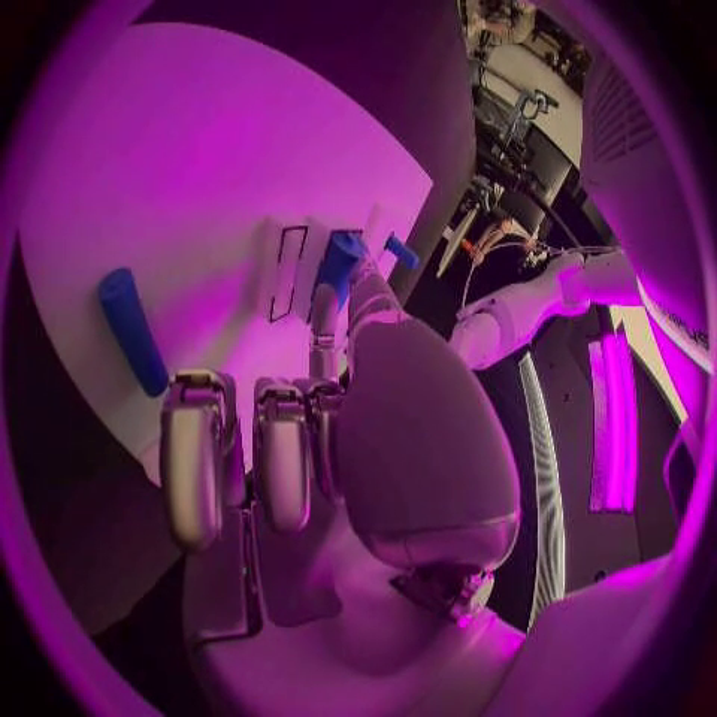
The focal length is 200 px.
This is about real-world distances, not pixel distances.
| distance the spot at [493, 351] to the spot at [274, 226] | 0.404 m |
| d(the spot at [298, 177], the spot at [190, 338]) | 0.095 m |
| depth order the spot at [298, 177] vs the spot at [235, 175] - farther | The spot at [298, 177] |
| the spot at [493, 375] range from camera | 1.808 m |
| the spot at [359, 174] observed depth | 0.131 m |
